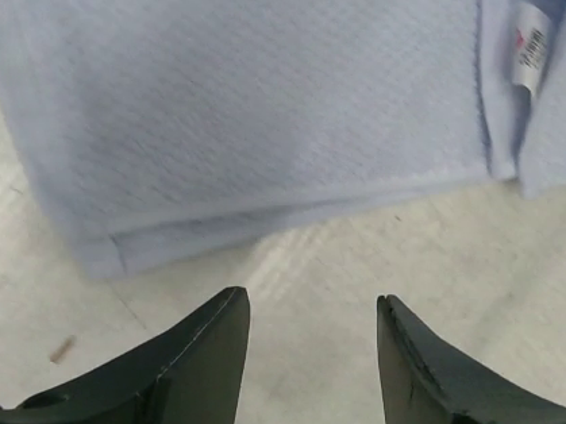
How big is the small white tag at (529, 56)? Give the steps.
Actual size ≈ 3.4 cm
Endpoints: (526, 89), (536, 7)
Size in the image = √((536 − 526)² + (89 − 7)²) = 83 px
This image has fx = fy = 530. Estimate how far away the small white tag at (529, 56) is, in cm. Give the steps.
Depth = focal length × actual size / size in the image = 530 × 3.4 / 83 = 21.7 cm
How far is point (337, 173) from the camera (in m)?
0.21
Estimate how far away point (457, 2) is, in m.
0.21
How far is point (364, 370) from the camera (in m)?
0.23
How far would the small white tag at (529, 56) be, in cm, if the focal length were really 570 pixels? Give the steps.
Depth = focal length × actual size / size in the image = 570 × 3.4 / 83 = 23.3 cm
